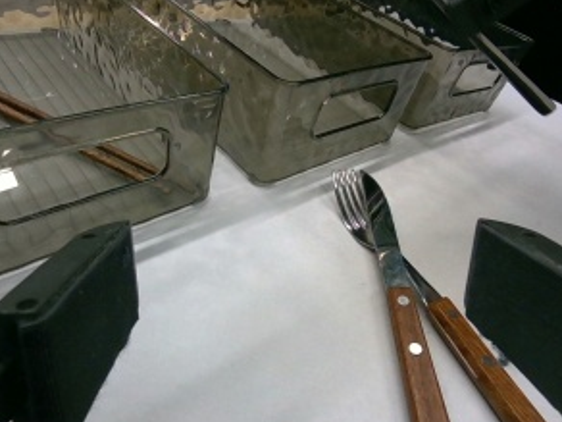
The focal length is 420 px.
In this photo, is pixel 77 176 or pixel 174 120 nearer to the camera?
pixel 174 120

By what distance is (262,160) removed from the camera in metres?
0.27

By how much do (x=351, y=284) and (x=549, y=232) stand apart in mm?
187

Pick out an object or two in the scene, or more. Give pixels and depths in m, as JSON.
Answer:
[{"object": "fork", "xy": [351, 197], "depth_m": 0.282}, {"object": "knife", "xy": [382, 232], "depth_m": 0.260}]

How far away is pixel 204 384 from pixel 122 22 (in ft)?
0.77

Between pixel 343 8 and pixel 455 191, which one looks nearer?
pixel 455 191

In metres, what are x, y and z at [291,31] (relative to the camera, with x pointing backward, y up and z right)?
(-0.426, 0.182, 0.010)

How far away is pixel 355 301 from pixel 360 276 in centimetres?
1.9

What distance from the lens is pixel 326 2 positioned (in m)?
0.38

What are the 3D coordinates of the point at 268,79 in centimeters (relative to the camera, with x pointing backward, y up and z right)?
(-23.4, 7.3, -0.7)

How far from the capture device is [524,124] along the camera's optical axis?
1.529ft

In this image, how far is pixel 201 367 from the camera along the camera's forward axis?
0.596 feet

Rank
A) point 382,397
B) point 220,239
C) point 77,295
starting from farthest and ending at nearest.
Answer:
point 220,239 > point 382,397 > point 77,295

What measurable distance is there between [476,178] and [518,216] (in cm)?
4.7

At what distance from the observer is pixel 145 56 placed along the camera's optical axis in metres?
0.27

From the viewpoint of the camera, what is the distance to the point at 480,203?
1.075ft

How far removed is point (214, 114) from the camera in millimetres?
214

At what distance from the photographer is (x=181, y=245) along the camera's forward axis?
0.750ft
